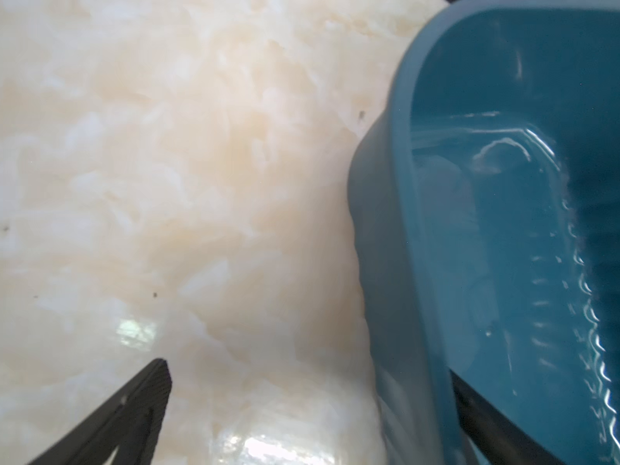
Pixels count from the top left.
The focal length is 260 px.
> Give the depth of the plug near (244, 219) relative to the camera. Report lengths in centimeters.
no plug visible
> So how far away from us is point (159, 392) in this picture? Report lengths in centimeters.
approx. 8.8 centimeters
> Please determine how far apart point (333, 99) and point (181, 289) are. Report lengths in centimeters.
approx. 11.7 centimeters
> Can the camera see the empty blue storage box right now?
yes
